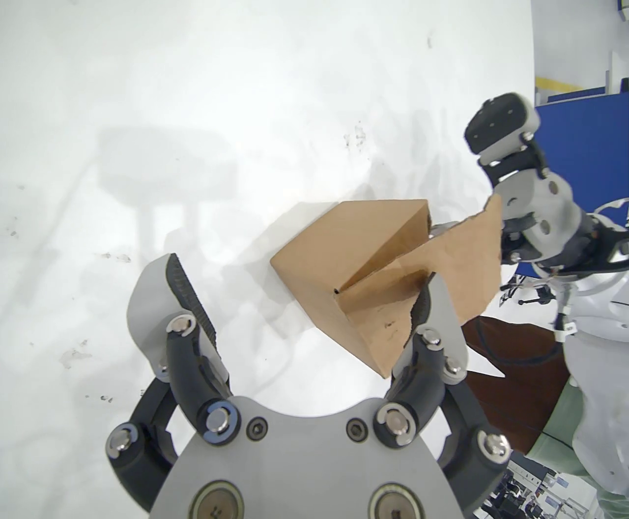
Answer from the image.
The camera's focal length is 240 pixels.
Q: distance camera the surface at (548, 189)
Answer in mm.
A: 183 mm.
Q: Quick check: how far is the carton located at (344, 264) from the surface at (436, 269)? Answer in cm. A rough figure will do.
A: 5 cm.
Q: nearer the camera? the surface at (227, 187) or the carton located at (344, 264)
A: The carton located at (344, 264).
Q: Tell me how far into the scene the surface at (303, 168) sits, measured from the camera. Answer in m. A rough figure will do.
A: 0.18 m.
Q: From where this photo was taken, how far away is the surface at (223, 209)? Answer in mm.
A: 154 mm.
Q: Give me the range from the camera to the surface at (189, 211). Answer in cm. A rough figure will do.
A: 14 cm.
